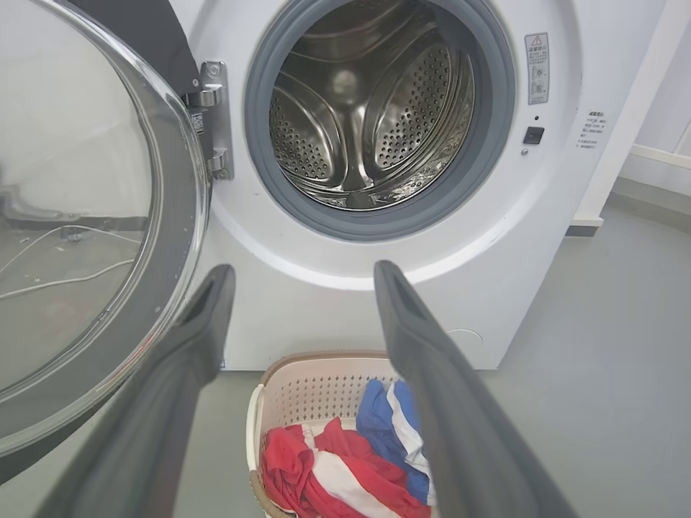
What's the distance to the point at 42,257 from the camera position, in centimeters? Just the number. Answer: 25.5
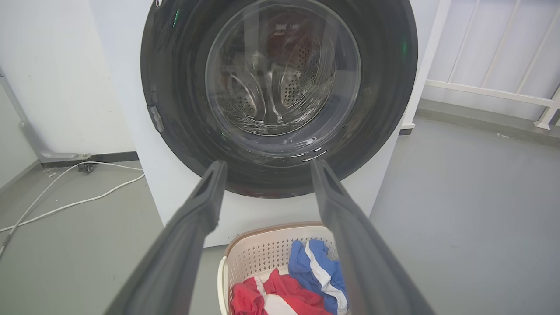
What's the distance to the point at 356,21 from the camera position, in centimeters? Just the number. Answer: 35.6
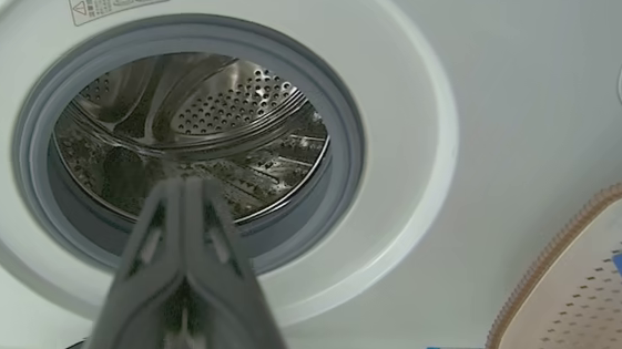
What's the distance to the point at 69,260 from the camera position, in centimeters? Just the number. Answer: 58.0
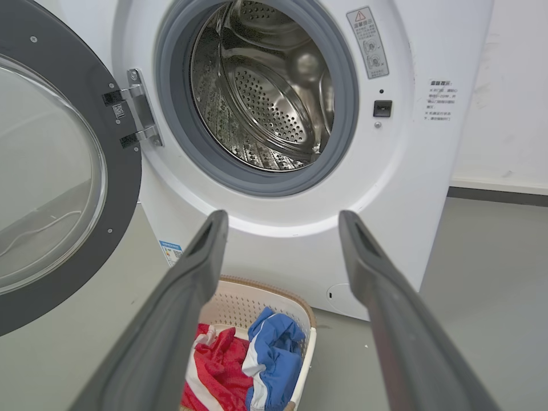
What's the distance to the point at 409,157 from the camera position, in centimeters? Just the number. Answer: 37.2
